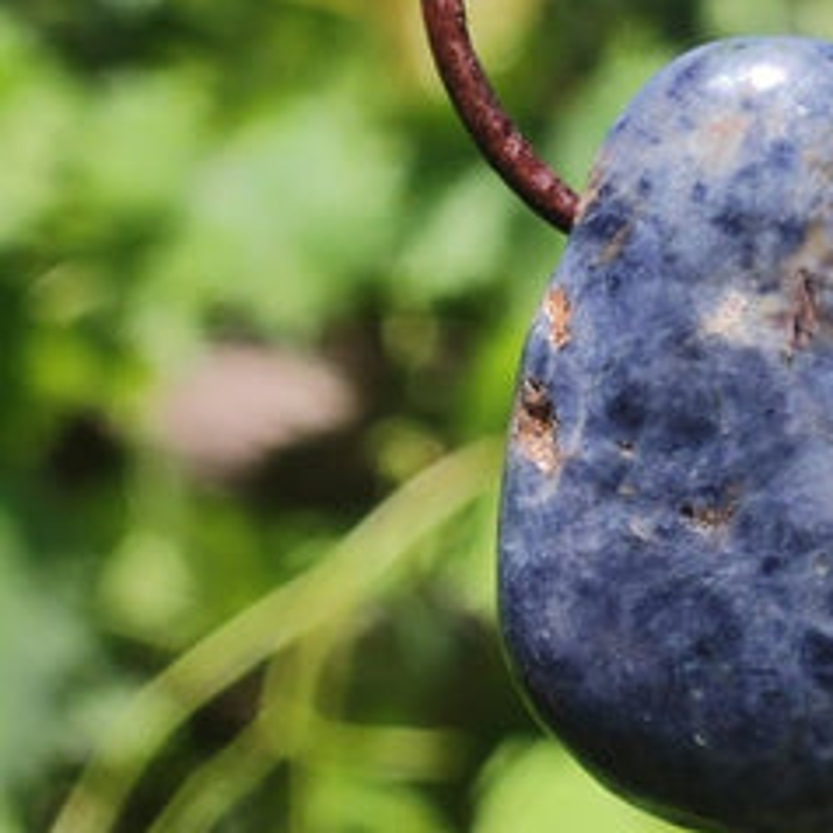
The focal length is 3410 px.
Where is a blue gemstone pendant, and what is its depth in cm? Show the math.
Position in the image: (761, 460)
Edges: (761, 831), (768, 40)
Apparent size = sqrt((768 - 761)**2 + (831 - 40)**2) = 791 px
True size ~ 3.2 cm
Distance = focal length * true size / apparent size = 3410 * 3.2 / 791 = 13.8 cm
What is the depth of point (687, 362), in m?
0.14
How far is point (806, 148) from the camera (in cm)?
13.9
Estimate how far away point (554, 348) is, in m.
0.14
